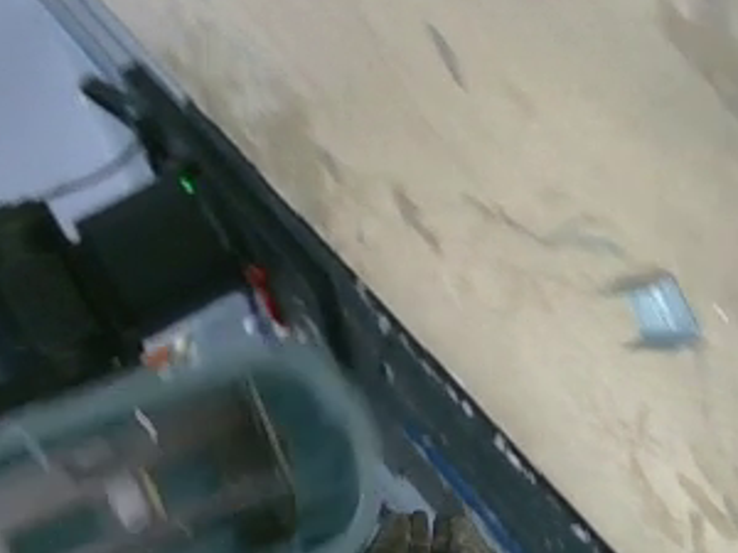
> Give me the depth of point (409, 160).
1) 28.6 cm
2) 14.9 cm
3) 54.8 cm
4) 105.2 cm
1
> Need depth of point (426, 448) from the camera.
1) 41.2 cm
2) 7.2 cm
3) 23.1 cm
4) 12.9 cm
1
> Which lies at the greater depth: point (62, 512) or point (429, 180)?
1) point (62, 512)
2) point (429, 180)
2
